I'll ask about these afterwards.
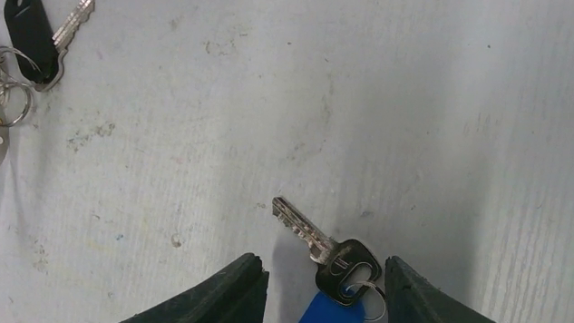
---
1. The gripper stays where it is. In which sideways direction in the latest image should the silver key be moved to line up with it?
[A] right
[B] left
[A]
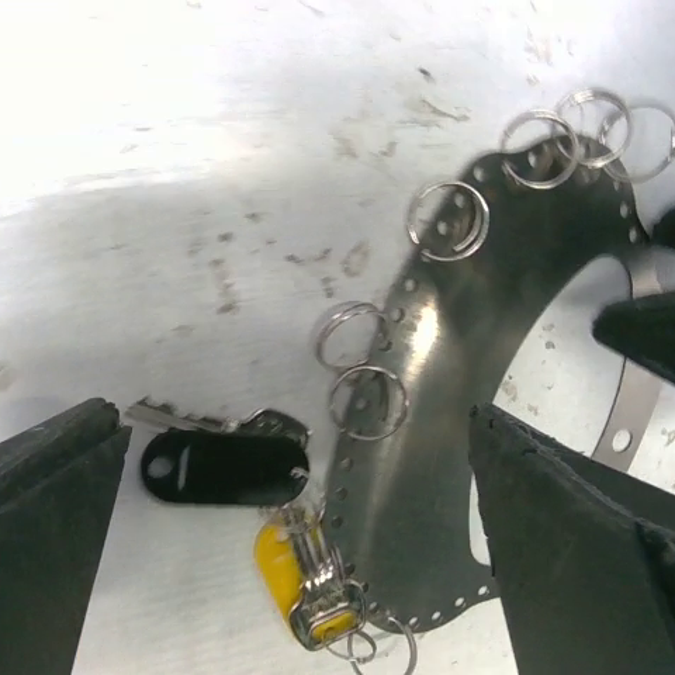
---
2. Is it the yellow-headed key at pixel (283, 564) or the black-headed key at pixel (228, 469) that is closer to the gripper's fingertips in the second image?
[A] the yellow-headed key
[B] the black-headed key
[B]
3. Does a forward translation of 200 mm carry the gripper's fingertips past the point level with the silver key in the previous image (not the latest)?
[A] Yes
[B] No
[A]
